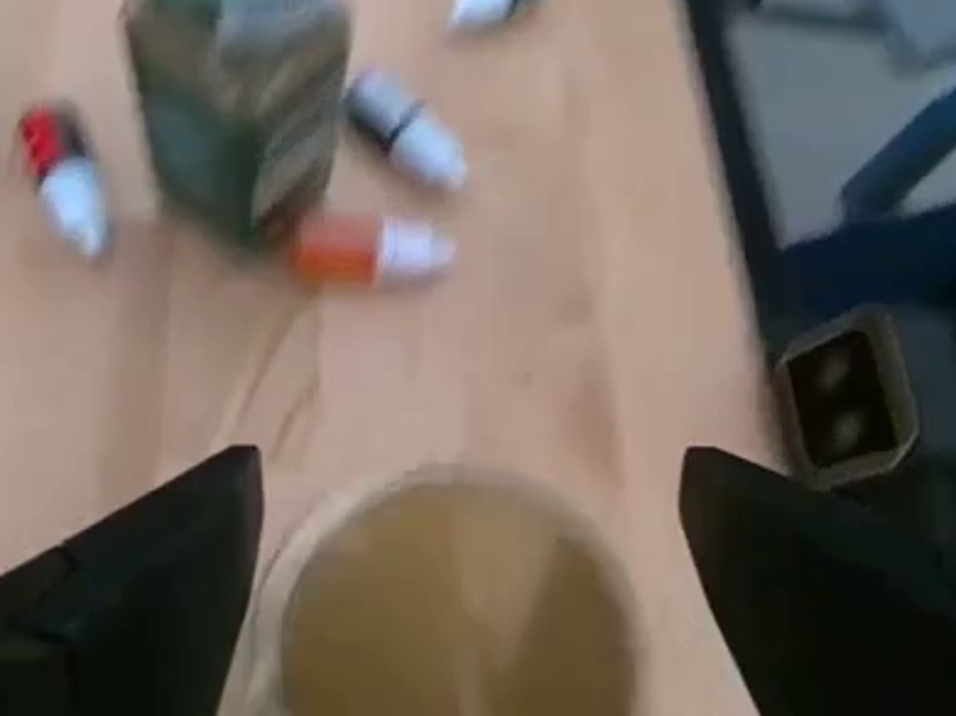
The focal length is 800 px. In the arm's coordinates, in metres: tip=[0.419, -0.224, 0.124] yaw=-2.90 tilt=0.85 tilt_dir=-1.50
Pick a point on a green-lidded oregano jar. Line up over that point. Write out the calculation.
Green-lidded oregano jar: at (234, 55)
Where the gripper would land: (454, 517)
Offset right in the image ≈ -0.043 m
Offset up in the image ≈ 0.102 m
Image right, in the arm's axes = (cos(yaw), sin(yaw)) = (cos(-2.90), sin(-2.90)) = (-0.971, -0.239)
Image up, in the arm's axes = (-sin(yaw), cos(yaw)) = (0.239, -0.971)
Move = offset right * image right + offset up * image up = -0.043 * (-0.971, -0.239) + 0.102 * (0.239, -0.971) = (0.066, -0.089) m
Goal = tip + move = (0.419, -0.224) + (0.066, -0.089) = (0.485, -0.313) m
Distance to move = sqrt(0.066^2 + (-0.089)^2) = 0.111 m
Lined up to begin with (within 0.02 m)? 0.111 >= 0.02, so no
